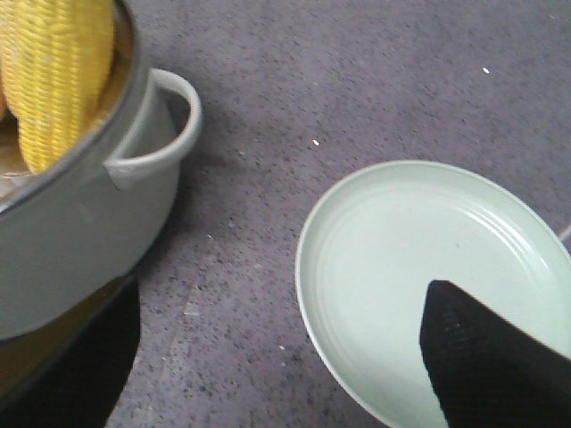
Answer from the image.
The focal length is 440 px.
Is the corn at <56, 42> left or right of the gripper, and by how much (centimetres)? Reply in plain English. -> Lining my fingers up with the corn at <56, 42> takes a sideways move of 11.3 centimetres left.
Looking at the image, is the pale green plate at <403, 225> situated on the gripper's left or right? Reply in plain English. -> To reach the pale green plate at <403, 225>, the hand has to go right.
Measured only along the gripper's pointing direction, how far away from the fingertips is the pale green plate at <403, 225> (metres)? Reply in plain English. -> The fingertips would come level with the pale green plate at <403, 225> after a forward move of 0.208 metres.
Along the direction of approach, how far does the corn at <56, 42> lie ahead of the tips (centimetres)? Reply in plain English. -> Along the tool axis, the corn at <56, 42> sits beyond the tool tip by 13.0 centimetres.
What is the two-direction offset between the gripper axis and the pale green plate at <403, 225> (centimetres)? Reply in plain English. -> The sideways and vertical offset from the gripper's axis to the pale green plate at <403, 225> is 8.9 centimetres right and 6.7 centimetres down.
